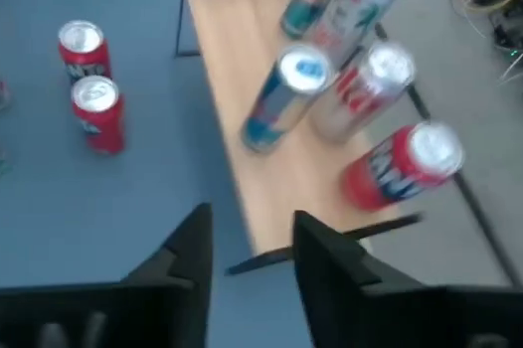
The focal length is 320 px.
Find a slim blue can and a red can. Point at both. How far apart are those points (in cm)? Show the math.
Slim blue can: at (301, 76), depth ≈ 28.3 cm
Red can: at (410, 164), depth ≈ 29.3 cm
Gap in the image plane ≈ 12.8 cm
Depth gap = 29.3 − 28.3 = 1.0 cm
Straight-line distance = √(gap in the image plane² + depth gap²) = √(12.8² + 1.0²) = 12.8 cm
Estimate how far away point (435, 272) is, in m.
1.30
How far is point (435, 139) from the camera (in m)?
0.29
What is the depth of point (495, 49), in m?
2.04
